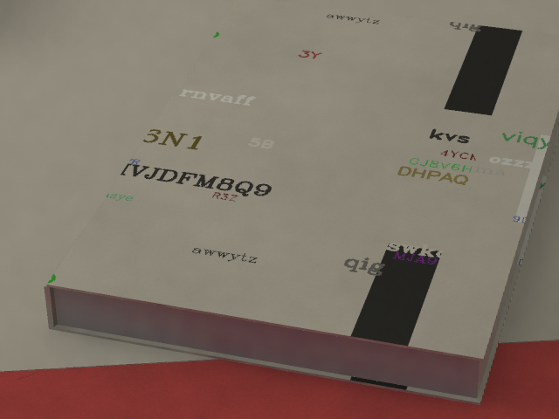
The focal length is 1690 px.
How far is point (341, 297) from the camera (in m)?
0.57
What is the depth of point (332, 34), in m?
0.72
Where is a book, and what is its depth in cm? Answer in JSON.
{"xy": [328, 201], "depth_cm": 61.3}
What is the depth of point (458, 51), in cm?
70.5
